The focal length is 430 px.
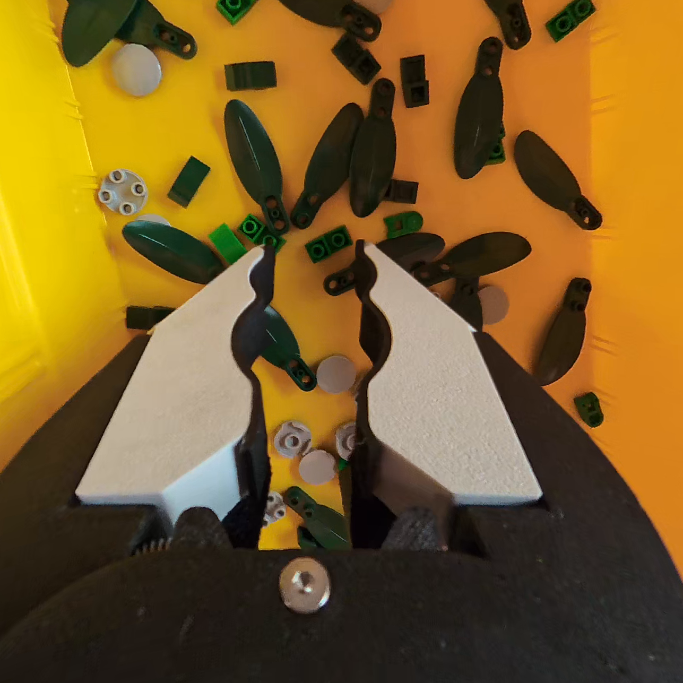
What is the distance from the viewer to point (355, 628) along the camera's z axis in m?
0.051

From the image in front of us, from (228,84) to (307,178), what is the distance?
1.59 inches

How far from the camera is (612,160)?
15.3cm

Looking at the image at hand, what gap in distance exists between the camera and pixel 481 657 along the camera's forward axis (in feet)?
0.164

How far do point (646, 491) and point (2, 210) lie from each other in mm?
237

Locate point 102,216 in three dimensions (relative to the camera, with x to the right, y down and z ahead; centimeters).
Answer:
(-8.4, -4.5, 14.0)

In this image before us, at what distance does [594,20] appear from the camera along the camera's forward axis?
0.143 metres

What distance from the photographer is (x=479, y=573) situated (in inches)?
2.22

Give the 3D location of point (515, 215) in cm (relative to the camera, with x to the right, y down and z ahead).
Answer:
(6.6, -5.0, 16.4)

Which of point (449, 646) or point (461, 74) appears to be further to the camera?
point (461, 74)

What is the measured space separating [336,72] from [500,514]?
0.140 meters

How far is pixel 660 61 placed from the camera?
127 millimetres

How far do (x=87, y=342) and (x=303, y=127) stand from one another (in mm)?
100

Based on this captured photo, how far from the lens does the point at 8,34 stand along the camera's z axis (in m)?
0.099

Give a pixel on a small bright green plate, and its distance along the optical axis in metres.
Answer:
[328, 243], 0.155 metres

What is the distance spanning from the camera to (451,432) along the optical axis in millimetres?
76
